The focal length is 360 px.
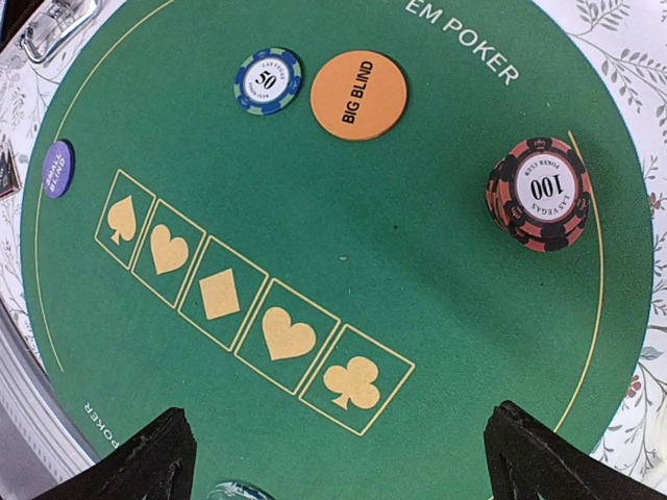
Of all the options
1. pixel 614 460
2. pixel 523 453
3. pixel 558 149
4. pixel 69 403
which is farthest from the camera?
pixel 69 403

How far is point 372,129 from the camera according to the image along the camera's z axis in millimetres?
166

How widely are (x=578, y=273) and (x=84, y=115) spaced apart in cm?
34.3

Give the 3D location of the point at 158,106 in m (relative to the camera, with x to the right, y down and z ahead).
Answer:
(-0.113, -0.091, 0.197)

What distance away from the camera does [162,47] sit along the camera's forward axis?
0.19 metres

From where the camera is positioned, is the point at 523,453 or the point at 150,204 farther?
the point at 150,204

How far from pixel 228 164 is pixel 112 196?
0.322 feet

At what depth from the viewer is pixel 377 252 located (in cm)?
17.4

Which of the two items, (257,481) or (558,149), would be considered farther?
(257,481)

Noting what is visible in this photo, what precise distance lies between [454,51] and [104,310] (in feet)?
0.92

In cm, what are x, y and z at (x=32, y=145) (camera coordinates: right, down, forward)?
(-28.1, -9.6, 23.7)

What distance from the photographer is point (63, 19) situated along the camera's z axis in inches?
8.43

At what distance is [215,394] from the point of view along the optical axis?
20.3 centimetres

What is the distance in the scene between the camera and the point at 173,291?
0.667 ft

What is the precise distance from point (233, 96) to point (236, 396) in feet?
0.58

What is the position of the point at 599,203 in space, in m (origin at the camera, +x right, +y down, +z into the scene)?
(0.135, -0.023, 0.146)

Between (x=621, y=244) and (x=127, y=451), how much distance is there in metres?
0.22

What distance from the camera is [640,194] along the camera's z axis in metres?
0.14

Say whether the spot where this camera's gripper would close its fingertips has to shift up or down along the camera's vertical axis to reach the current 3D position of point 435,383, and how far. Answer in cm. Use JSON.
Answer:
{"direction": "down", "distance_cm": 1.9}

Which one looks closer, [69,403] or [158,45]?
[158,45]

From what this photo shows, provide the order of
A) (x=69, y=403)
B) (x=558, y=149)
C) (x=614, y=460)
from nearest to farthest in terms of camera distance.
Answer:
1. (x=558, y=149)
2. (x=614, y=460)
3. (x=69, y=403)

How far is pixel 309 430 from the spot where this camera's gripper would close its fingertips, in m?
0.11

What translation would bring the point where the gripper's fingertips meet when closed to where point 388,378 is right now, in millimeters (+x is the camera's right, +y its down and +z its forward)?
(26, 16, 84)

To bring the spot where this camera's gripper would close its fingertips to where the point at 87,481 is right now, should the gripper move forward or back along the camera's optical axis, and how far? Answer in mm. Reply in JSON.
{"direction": "back", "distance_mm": 42}

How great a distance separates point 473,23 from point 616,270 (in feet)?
0.49

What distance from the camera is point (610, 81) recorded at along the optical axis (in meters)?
0.14

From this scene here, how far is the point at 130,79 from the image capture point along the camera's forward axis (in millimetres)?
202
